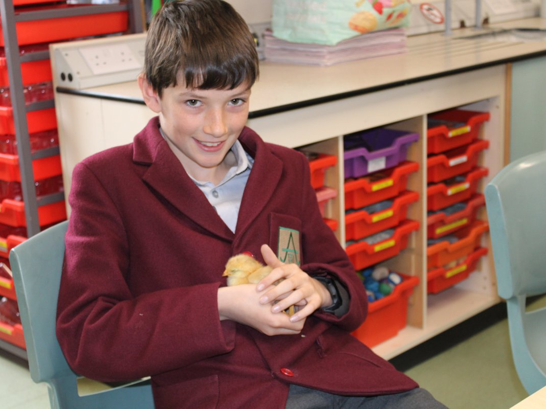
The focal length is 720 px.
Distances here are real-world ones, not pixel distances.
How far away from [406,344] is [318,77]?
0.87 meters

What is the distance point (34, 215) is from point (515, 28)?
2.20m

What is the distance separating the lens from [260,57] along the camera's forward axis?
254 centimetres

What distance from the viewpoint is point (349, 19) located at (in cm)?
224

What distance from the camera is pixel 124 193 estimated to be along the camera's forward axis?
1134 millimetres

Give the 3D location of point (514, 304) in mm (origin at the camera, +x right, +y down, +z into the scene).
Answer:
(438, 182, 1306)

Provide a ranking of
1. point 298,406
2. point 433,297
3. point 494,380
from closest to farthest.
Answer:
point 298,406 < point 494,380 < point 433,297

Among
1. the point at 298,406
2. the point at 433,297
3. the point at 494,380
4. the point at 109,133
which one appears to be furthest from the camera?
the point at 433,297

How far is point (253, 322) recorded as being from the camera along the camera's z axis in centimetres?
106

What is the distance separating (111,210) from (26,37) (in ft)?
3.49

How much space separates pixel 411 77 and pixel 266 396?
1.17 meters

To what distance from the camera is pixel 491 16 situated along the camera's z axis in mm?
3395

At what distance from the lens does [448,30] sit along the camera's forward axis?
303 centimetres

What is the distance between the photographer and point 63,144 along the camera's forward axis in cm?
202

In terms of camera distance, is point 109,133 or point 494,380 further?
point 494,380

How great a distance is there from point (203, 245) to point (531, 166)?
615mm

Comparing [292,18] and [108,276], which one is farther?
[292,18]

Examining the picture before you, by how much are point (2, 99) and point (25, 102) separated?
21 cm

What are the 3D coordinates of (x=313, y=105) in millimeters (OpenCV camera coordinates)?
(100, -242, 1742)

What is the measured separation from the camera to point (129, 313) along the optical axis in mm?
1054

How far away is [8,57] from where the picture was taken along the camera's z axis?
1.90 meters

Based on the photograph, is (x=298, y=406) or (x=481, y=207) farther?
(x=481, y=207)

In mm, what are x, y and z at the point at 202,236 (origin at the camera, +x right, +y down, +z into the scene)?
(-115, 52, 1162)
